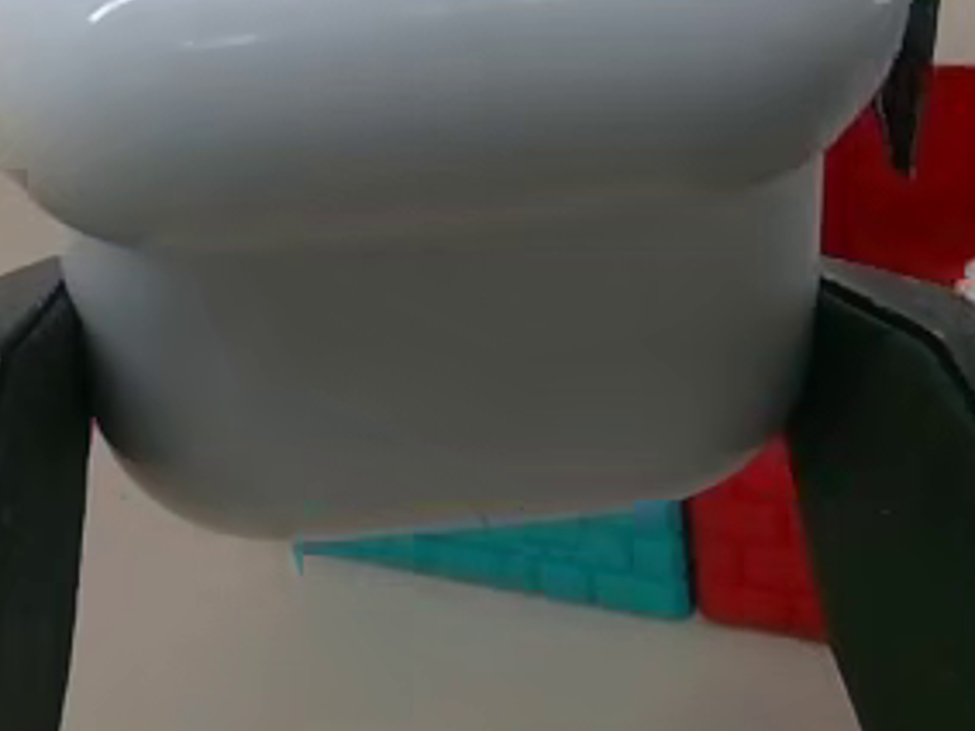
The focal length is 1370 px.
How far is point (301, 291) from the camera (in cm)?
8.4
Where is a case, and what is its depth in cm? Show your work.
Pixel: (442, 191)
Endpoints: (71, 230), (843, 129)
Apparent span = sqrt((843 - 71)**2 + (230 - 129)**2) = 779 px
True span ~ 4.2 cm
Distance = focal length * true span / apparent span = 1370 * 4.2 / 779 = 7.4 cm
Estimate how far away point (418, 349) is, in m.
0.086
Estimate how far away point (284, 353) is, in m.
0.087
